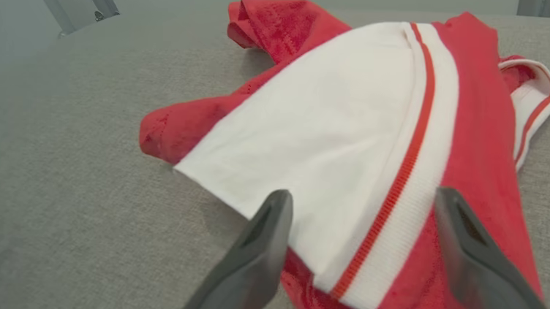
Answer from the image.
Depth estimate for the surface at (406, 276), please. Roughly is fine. Looks like 4 in.
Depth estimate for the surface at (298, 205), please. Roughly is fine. Looks like 5 in.
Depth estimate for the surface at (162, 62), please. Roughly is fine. Looks like 14 in.
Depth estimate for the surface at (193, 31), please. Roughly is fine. Looks like 16 in.
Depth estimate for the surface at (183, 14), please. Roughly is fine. Looks like 19 in.
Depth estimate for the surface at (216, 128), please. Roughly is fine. Looks like 7 in.
